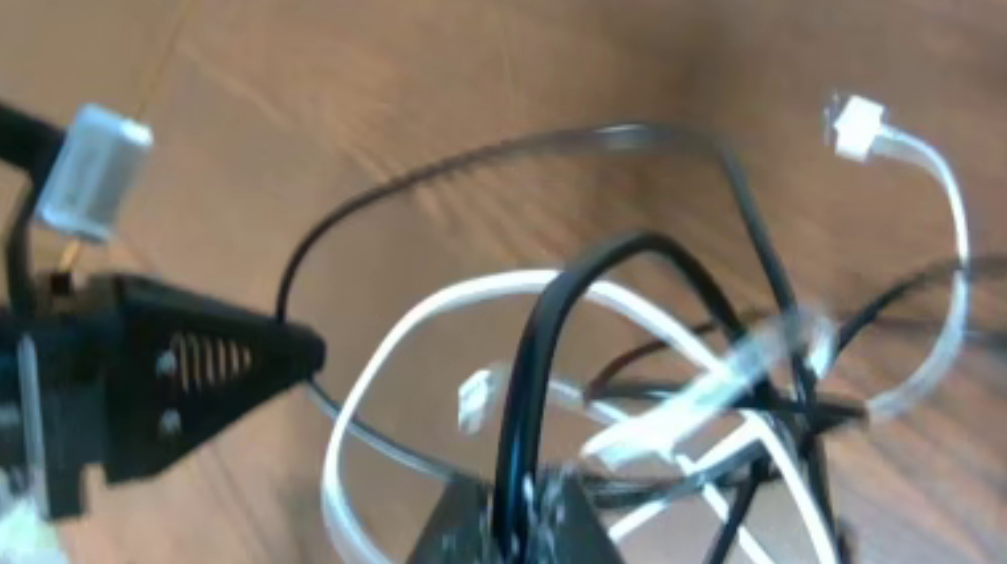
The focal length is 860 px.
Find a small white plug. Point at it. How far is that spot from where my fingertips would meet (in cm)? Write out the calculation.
Where the fingertips would meet: pixel (491, 552), depth ≈ 9.5 cm
Small white plug: pixel (859, 123), depth ≈ 38.8 cm
Forward = object depth − fingertip depth = 38.8 − 9.5 = 29.3 cm
Right of the fingertips ≈ 16.6 cm
Down from the fingertips ≈ -8.6 cm
Straight-line distance = √(forward² + right² + down²) = √(29.3² + 16.6² + (-8.6)²) = 34.8 cm
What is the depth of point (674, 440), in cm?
39.8
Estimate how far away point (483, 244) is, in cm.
52.7
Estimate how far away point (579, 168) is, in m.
0.492
